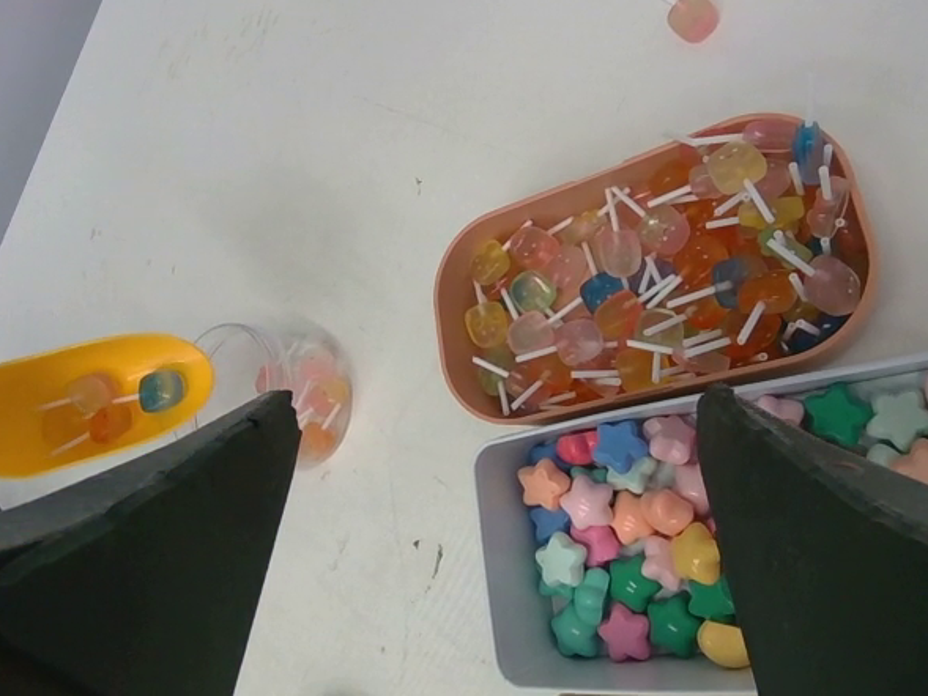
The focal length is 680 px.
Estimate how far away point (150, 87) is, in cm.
59.0
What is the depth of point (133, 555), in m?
0.08
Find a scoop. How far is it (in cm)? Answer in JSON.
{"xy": [14, 429], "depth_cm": 32.9}
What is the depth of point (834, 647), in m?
0.09
